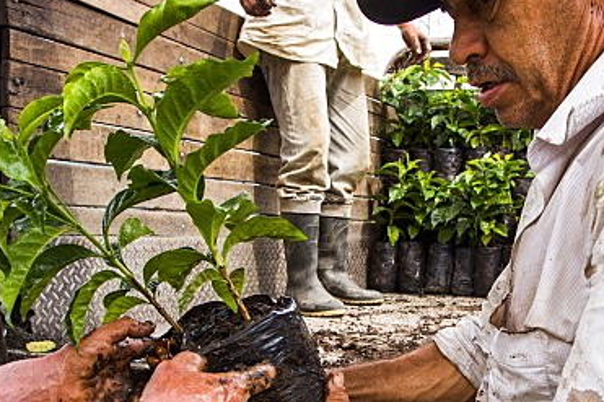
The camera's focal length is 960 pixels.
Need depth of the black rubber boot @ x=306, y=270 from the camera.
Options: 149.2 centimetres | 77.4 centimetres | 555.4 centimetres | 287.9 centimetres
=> 287.9 centimetres
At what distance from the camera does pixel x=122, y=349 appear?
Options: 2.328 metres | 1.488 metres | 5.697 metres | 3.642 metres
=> 1.488 metres
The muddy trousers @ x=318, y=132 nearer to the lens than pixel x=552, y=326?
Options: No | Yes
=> No
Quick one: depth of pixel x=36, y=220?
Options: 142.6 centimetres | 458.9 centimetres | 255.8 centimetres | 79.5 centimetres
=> 142.6 centimetres
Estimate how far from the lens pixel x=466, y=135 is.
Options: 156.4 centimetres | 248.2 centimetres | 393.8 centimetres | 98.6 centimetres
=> 393.8 centimetres
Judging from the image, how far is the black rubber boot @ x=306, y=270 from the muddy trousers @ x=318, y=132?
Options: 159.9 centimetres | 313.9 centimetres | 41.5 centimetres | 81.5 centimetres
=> 41.5 centimetres
